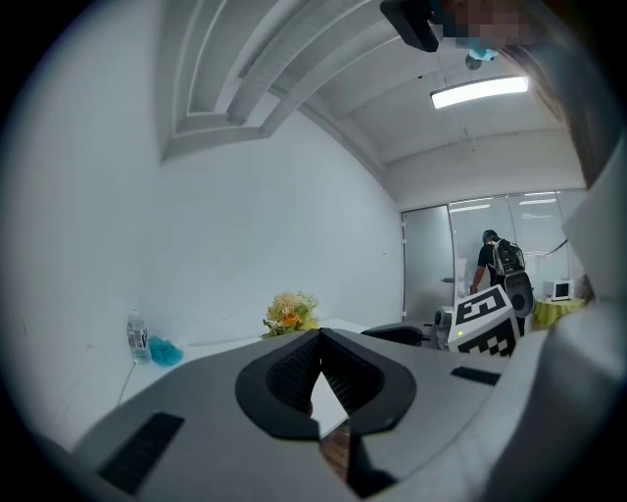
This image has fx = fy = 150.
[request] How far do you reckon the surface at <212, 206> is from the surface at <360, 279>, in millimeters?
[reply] 1227 mm
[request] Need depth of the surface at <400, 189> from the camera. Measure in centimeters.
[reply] 215.6 cm
